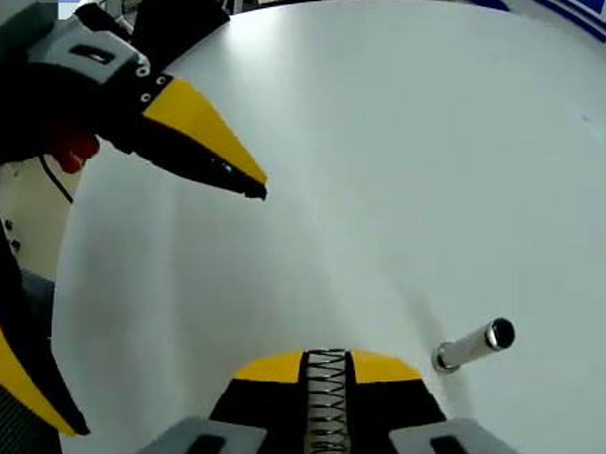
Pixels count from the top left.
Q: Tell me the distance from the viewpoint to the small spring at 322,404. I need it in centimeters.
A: ~12.1cm
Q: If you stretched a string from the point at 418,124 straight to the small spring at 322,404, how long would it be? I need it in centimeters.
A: ~21.7cm
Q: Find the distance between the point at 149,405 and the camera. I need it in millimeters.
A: ~124mm
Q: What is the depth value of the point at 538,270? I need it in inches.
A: ~5.6in
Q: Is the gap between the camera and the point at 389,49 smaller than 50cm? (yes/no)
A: yes
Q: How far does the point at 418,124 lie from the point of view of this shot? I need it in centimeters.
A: ~22.3cm
